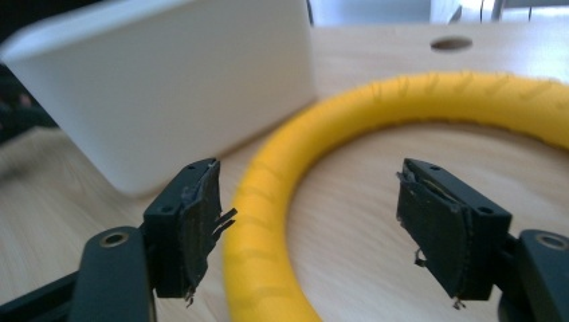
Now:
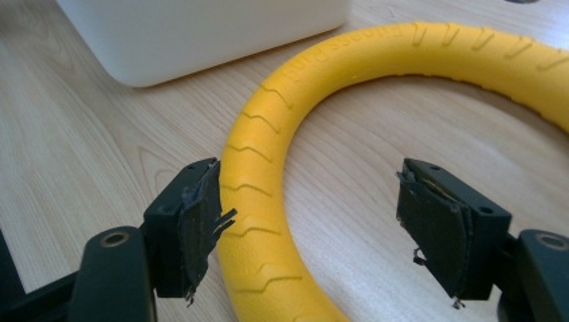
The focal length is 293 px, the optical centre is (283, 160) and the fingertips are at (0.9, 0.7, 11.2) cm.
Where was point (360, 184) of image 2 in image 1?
[363, 232]
